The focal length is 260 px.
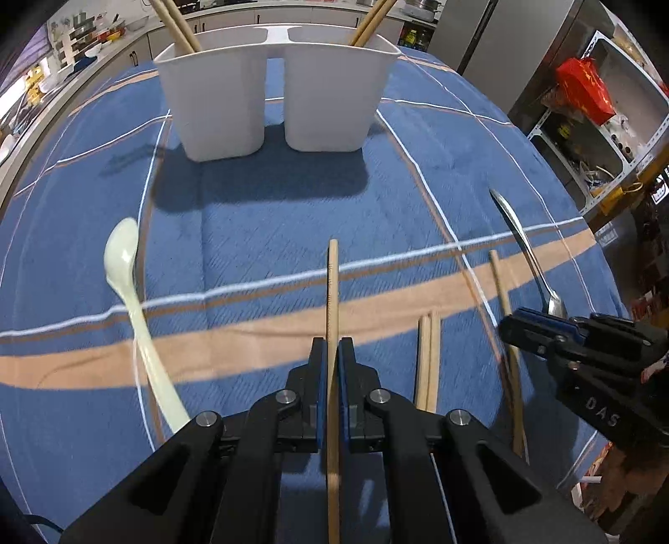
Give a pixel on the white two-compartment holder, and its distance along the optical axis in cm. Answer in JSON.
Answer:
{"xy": [313, 98], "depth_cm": 13.5}

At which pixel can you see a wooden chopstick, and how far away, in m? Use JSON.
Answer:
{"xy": [333, 285], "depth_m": 0.143}

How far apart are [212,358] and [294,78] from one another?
0.165 metres

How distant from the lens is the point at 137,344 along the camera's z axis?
0.108m

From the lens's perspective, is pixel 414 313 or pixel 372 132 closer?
pixel 414 313

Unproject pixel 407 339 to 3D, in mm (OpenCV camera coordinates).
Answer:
(41, 34, 137)

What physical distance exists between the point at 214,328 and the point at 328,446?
83 mm

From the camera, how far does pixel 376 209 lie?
170 millimetres

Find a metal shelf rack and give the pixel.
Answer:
(616, 148)

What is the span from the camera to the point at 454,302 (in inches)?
5.95

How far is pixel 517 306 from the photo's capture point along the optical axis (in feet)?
0.519

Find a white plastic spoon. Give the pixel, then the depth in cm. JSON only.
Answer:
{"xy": [126, 272], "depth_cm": 11.7}

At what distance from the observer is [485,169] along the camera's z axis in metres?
0.221

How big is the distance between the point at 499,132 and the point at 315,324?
383 millimetres

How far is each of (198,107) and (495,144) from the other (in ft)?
1.110

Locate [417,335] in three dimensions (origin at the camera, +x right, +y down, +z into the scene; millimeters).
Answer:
(48, 32, 139)

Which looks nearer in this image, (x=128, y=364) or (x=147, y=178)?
(x=128, y=364)

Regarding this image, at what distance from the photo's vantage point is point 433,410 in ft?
0.392

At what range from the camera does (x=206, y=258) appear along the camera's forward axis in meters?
0.136

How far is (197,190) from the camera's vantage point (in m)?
0.154

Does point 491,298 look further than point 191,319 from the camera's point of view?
Yes
